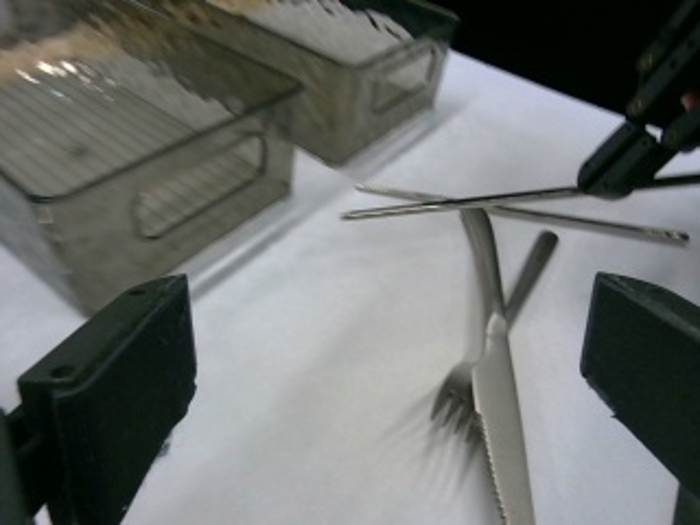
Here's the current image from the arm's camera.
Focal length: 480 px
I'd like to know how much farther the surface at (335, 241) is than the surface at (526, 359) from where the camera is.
4.4 cm
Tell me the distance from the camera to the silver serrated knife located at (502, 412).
21.0 cm
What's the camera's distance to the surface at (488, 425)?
20.5 cm
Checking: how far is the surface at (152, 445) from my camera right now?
7.8 cm
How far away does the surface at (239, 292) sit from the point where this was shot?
25.6 cm
